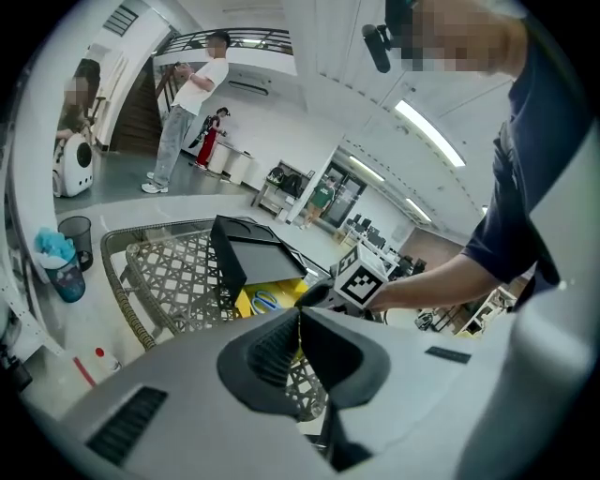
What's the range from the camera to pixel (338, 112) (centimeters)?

238.7

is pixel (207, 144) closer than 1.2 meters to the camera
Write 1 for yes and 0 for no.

0

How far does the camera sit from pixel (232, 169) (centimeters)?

288.8

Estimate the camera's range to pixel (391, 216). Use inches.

180.1

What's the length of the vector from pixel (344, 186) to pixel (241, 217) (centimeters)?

459.4

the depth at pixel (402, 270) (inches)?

145.5

